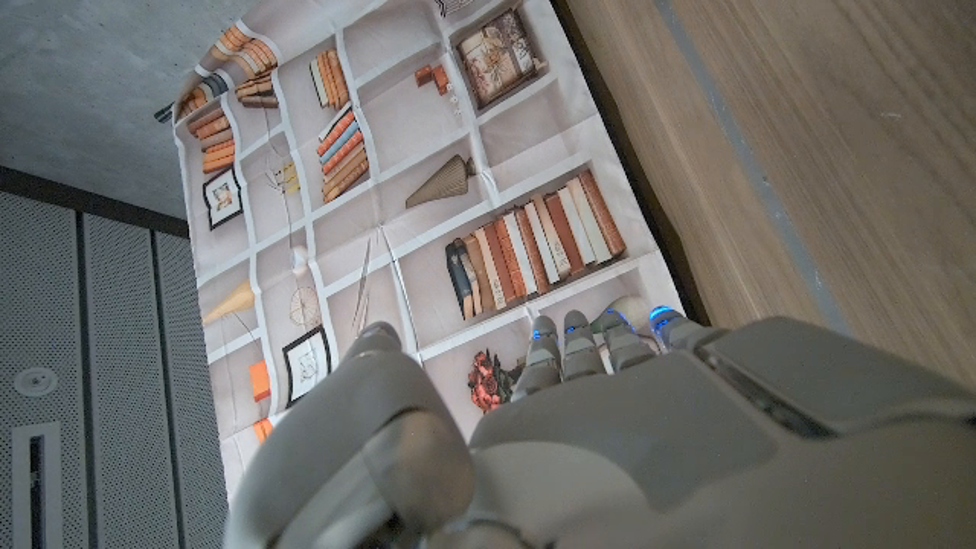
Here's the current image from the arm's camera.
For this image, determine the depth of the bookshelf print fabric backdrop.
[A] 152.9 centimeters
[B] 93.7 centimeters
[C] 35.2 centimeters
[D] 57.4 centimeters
D
